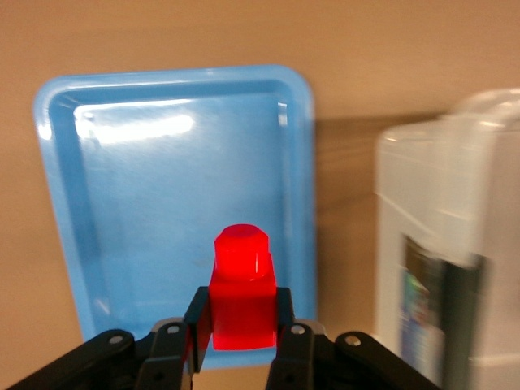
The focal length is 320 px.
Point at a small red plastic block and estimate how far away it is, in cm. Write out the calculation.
Location: (242, 284)
Endpoints: (242, 224), (242, 349)
Span in pixels = 349 - 224 = 125 px
Physical span ≈ 5.9 cm
Depth = focal length · physical span / span in pixels = 320 · 5.9 / 125 = 15.1 cm
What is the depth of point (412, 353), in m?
0.263
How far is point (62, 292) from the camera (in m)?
0.363
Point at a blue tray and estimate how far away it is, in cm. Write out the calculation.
Location: (161, 158)
Endpoints: (55, 209), (313, 196)
Span in pixels = √((313 - 55)² + (209 - 196)²) = 258 px
Physical span ≈ 26.3 cm
Depth = focal length · physical span / span in pixels = 320 · 26.3 / 258 = 32.6 cm
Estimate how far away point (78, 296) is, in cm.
33.9
